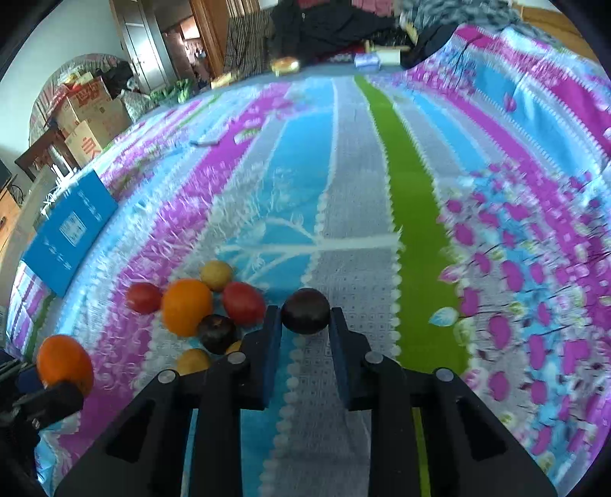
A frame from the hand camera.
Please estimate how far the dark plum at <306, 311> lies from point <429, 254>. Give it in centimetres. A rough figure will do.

10

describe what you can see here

a black gripper is over a bed with a colorful striped and floral cover, with a dark round item at its fingertips, a cluster of small round fruit-like things nearby, and boxes and clothes around the edges.

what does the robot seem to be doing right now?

it seems to be picking up or moving small round fruit-like items on a bed.

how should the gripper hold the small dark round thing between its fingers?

gently, without squeezing hard

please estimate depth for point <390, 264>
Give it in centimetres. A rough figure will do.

15

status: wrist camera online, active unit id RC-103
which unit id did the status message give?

the active unit id is RC-103.

